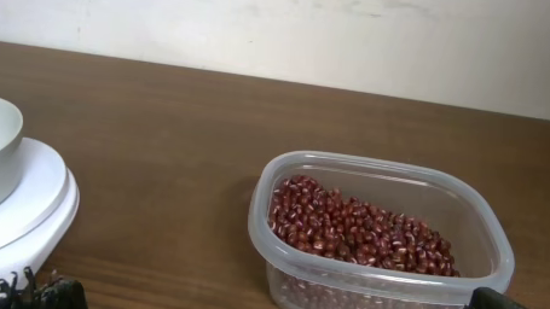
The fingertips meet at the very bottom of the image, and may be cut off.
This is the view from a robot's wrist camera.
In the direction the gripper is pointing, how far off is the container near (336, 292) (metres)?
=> approximately 0.11 m
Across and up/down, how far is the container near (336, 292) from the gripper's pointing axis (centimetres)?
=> right: 3 cm and down: 10 cm
